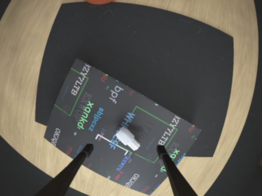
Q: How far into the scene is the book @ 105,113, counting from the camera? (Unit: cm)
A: Approximately 17.4 cm.
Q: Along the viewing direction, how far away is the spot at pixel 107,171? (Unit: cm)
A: 18.1 cm, roughly.
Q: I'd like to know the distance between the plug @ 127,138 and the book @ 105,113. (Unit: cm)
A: Roughly 4.7 cm.
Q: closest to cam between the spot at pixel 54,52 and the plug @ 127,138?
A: The plug @ 127,138, by the look of it.
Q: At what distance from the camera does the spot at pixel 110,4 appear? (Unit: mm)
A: Looks like 196 mm.
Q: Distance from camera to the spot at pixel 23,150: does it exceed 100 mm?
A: Yes.
